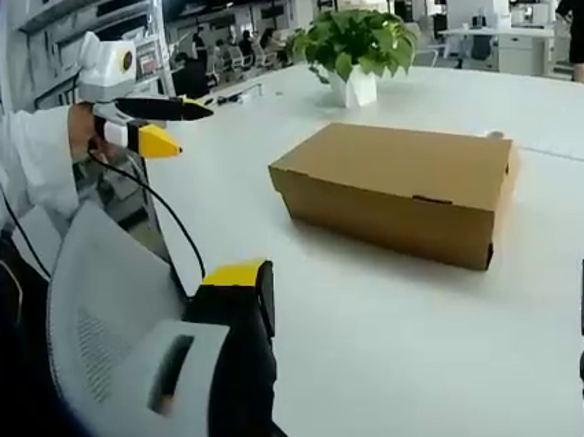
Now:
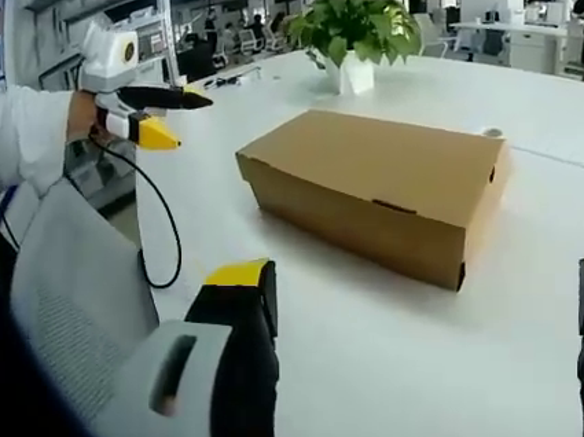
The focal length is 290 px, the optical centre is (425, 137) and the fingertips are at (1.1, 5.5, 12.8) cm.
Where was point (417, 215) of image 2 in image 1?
[452, 204]
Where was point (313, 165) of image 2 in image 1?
[350, 172]
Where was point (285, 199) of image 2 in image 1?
[319, 206]
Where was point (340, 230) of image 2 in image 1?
[371, 227]
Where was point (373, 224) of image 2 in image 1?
[405, 219]
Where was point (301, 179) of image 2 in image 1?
[342, 185]
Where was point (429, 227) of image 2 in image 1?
[461, 215]
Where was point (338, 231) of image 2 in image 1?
[370, 229]
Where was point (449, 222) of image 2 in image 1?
[481, 208]
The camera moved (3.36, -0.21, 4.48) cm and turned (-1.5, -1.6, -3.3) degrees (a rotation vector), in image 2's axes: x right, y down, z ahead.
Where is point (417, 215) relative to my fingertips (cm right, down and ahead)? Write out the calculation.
Match in image 1: (452, 204)
Lens distortion: small
Without the rotation = (452, 204) rotated by (1.5, 1.6, 3.3) degrees = (456, 198)
Parallax in x = 456 − 417 = 39 px
Pixels from centre = 456 − 425 = 31 px
Depth = (focal length × move right − pixels from centre × move ahead) ÷ parallax = (290 × 3.36 − 31 × 4.48) ÷ 39 = (974.4 − 138.88) ÷ 39 = 835.52 ÷ 39 = 21.4 cm
Right of the camera = (x − centre x) × depth ÷ focal length = (417 − 425) × 21.4 ÷ 290 = -0.6 cm
Down from the camera = (y − centre y) × depth ÷ focal length = (215 − 137) × 21.4 ÷ 290 = 5.8 cm
Offset = (right, down, depth) − fingertips = (-0.6, 5.8, 21.4) − (1.1, 5.5, 12.8) = (-1.7, 0.3, 8.6) cm
If I closed now, would that point be between the fingertips? no
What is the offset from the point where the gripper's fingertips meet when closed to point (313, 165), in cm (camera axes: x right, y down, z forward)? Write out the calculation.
Match in image 1: (350, 172)
Lens distortion: small
Without the rotation = (350, 172) rotated by (1.5, 1.6, 3.3) degrees = (357, 160)
Parallax in x = 357 − 313 = 44 px
Pixels from centre = 357 − 425 = -68 px
Depth = (focal length × move right − pixels from centre × move ahead) ÷ parallax = (290 × 3.36 − (-68) × 4.48) ÷ 44 = (974.4 − (-304.64)) ÷ 44 = 1279.04 ÷ 44 = 29.1 cm
Right of the camera ≈ -11.8 cm
Down from the camera ≈ 3.0 cm
Offset = (right, down, depth) − fingertips = (-11.8, 3.0, 29.1) − (1.1, 5.5, 12.8) = (-12.9, -2.5, 16.3) cm
If I closed now, would that point be between the fingertips? no
